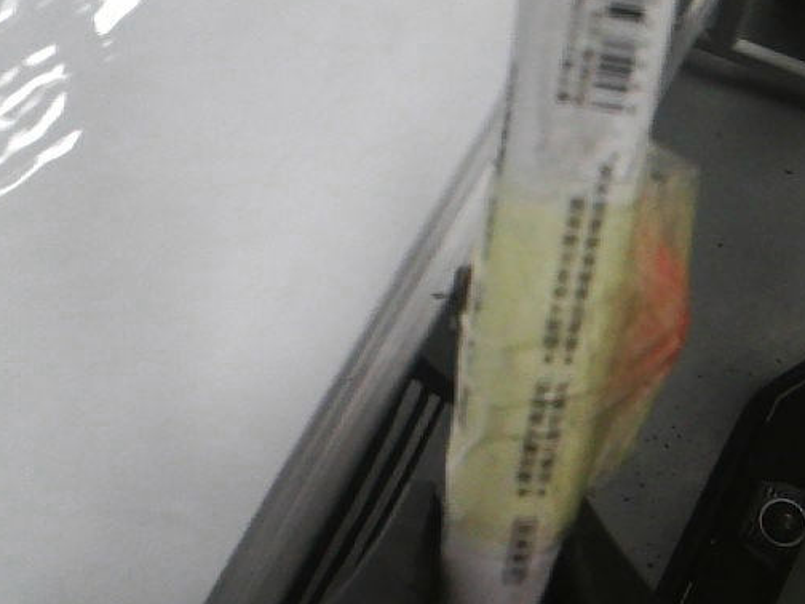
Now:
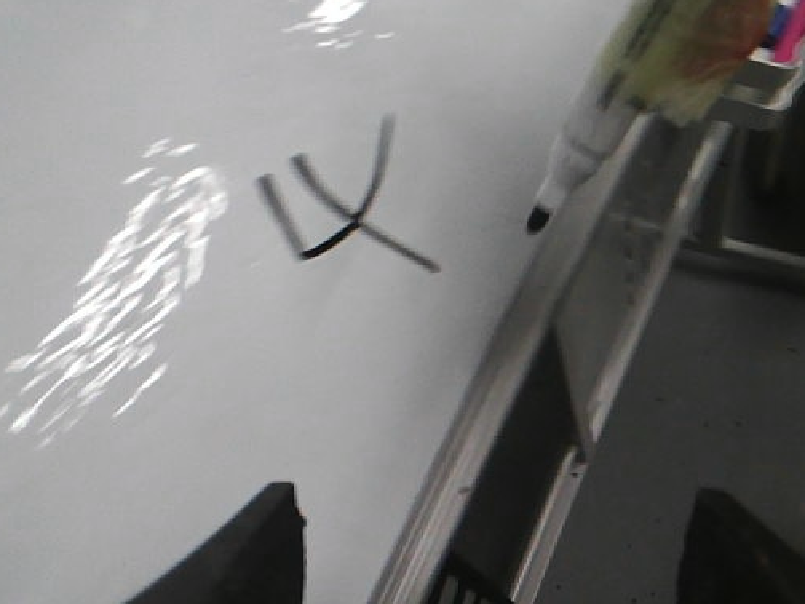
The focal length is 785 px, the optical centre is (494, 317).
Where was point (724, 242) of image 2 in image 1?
[737, 43]
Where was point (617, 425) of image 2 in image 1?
hidden
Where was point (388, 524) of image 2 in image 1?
[342, 332]
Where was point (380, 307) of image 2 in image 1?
[341, 54]
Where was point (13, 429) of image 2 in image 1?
out of view
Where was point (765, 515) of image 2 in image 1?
[732, 336]
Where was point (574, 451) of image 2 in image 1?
hidden
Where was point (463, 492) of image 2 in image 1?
[435, 301]
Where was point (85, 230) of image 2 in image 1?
out of view
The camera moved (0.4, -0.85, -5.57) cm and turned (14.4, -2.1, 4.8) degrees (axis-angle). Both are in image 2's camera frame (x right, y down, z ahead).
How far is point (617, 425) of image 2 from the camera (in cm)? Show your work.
In image 1: hidden, so can't triangulate
Depth ≈ 114.3 cm
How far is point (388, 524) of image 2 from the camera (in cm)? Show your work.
In image 1: (342, 332)
Lens distortion: small
Without the rotation = (342, 332) rotated by (-14.4, 2.1, -4.8) degrees = (377, 546)
Disparity in y = 546 − 524 = 22 px
Pixels from centre = 546 − 317 = 229 px
Depth = (focal length × move down − pixels from centre × move ahead) / disparity = (785 × (-0.85) − 229 × (-5.57)) / 22 = (-667.25 − (-1275.53)) / 22 = 608.28 / 22 = 27.6 cm
